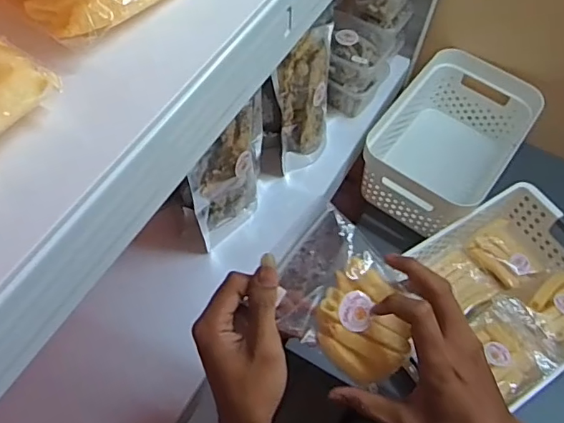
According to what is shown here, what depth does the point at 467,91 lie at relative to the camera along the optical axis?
32.72 inches

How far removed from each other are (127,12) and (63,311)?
0.139 metres

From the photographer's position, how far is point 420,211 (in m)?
0.731

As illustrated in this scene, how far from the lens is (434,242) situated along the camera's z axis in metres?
0.695

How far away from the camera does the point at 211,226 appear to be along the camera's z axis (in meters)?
0.591

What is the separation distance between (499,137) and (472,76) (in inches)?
4.54

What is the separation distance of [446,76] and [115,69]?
2.312 feet

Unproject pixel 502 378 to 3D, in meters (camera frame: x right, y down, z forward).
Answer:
(0.245, 0.185, 0.576)

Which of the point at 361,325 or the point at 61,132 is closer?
the point at 61,132

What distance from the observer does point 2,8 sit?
0.242 m

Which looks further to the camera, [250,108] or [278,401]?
[250,108]

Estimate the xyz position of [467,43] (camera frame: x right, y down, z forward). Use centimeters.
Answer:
(38.3, -34.9, 107.4)

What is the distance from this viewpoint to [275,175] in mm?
678

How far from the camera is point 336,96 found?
28.44 inches

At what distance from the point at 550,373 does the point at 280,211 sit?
1.208 feet

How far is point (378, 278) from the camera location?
0.403 m

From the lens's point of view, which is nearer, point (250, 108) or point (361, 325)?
point (361, 325)

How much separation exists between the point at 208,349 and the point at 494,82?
0.637 metres

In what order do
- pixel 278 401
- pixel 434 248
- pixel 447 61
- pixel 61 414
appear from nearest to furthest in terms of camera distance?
1. pixel 278 401
2. pixel 61 414
3. pixel 434 248
4. pixel 447 61

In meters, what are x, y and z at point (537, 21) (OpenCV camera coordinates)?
(0.471, -0.350, 0.957)

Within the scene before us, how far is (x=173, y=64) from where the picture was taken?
0.783 ft

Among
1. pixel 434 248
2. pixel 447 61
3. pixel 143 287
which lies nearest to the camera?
pixel 143 287

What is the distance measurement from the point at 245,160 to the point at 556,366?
1.382ft
